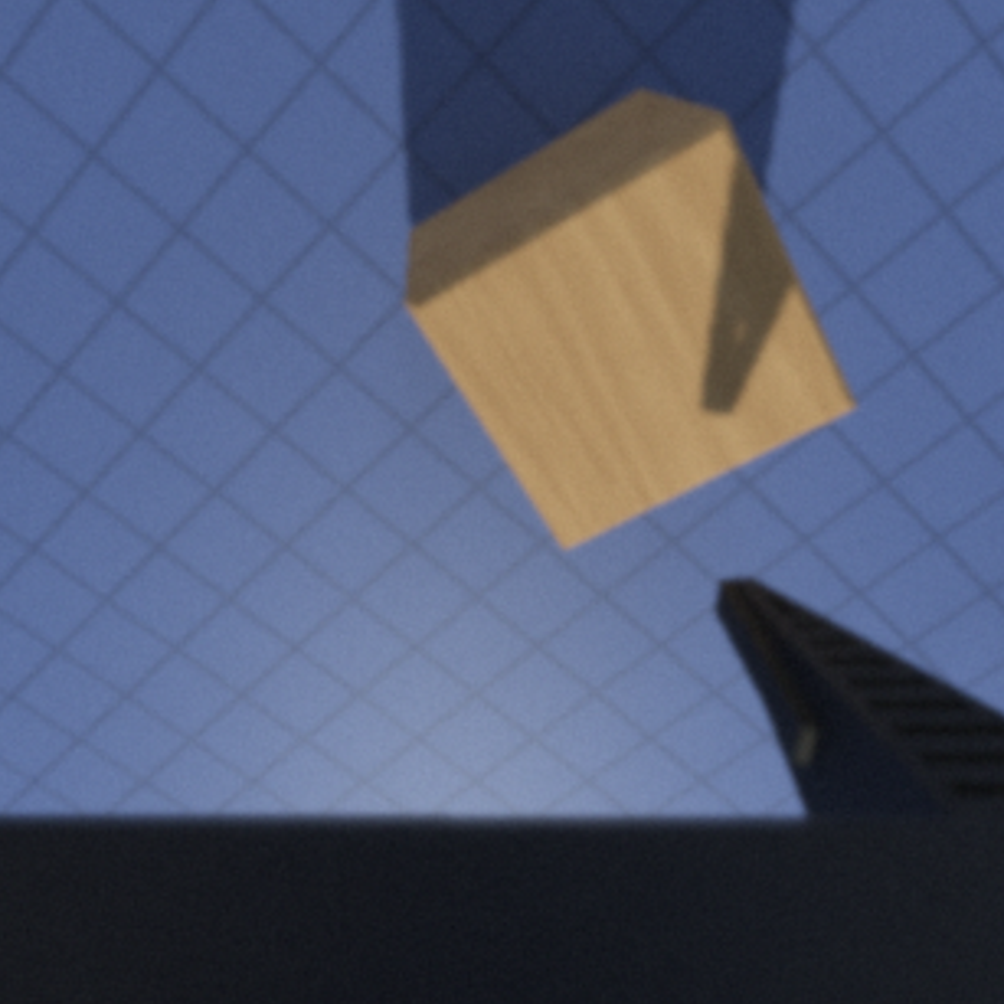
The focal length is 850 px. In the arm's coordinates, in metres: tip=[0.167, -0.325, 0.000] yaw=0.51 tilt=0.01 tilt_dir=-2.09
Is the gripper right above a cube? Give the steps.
Cube: pixel (623, 315)
Going straight down, the gripper lands at: (359, 405)
Error right in the picture ≈ 0.035 m
Error up in the picture ≈ 0.030 m
Picture right, in the arm's axes = (cos(yaw), sin(yaw)) = (cos(0.51), sin(0.51)) = (0.873, 0.488)
Picture up, in the arm's axes = (-sin(yaw), cos(yaw)) = (-0.488, 0.873)
Move = error right × picture right + error up × picture up = 0.035 × (0.873, 0.488) + 0.030 × (-0.488, 0.873) = (0.016, 0.043) m
New position = tip + move = (0.167, -0.325) + (0.016, 0.043) = (0.183, -0.282) m
Length of the move = √(0.016² + 0.043²) = 0.046 m
Lined up (within 0.02 m)? 0.046 ≥ 0.02, so no
